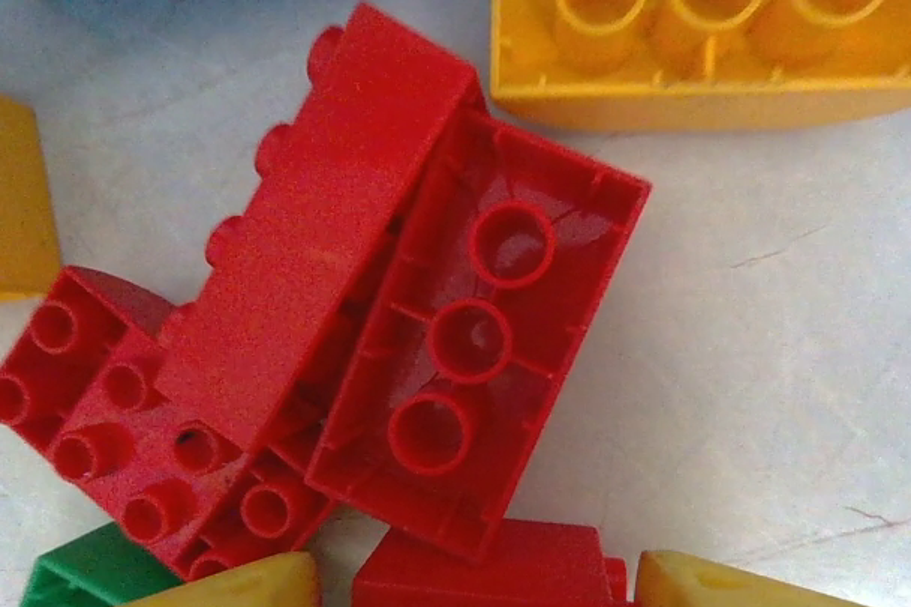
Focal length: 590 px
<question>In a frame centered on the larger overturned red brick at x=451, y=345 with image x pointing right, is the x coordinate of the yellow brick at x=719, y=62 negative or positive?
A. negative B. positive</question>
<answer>B. positive</answer>
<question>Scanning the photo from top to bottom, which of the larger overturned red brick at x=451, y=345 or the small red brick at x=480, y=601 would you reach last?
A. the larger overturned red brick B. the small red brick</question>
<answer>B. the small red brick</answer>
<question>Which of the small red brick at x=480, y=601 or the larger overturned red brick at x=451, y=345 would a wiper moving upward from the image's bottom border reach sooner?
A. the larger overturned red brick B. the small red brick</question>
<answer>B. the small red brick</answer>
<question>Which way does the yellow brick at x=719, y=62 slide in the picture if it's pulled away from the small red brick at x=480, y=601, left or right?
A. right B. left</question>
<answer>A. right</answer>
